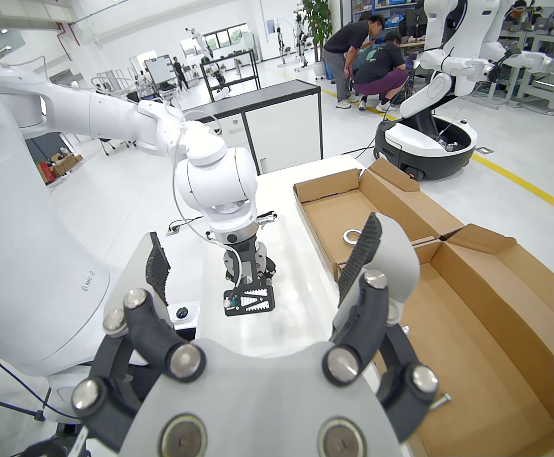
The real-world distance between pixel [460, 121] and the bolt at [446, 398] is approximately eighty-two inches.
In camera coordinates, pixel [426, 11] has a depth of forty-one inches.
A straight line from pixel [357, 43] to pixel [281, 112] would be one hundred fifteen inches long.
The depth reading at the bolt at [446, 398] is ten inches.
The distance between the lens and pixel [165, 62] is one hundred ninety-two inches.
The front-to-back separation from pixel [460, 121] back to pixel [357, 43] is forty-nine inches.
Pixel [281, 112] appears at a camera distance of thirty-eight inches.
